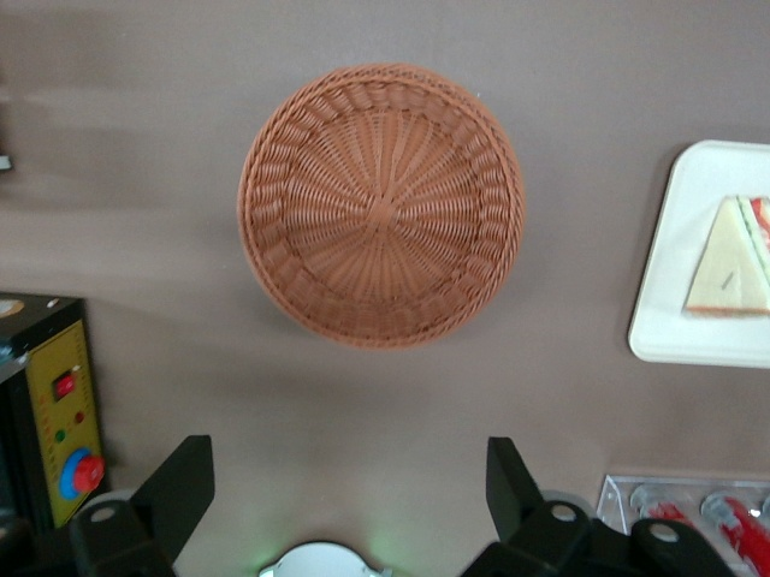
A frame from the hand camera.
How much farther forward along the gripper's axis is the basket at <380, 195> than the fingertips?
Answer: Approximately 14.7 inches.
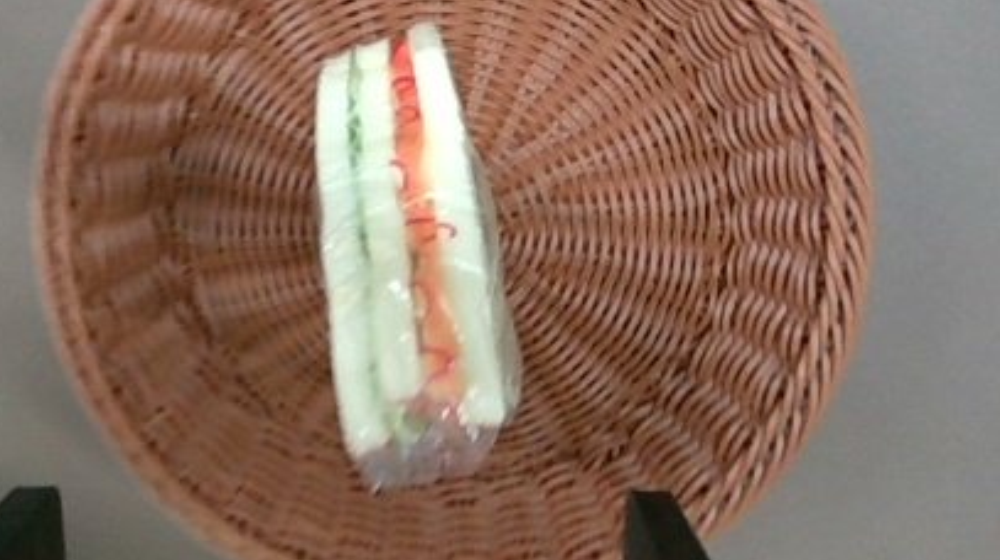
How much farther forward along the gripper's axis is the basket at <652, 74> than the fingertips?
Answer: Approximately 8.2 inches.
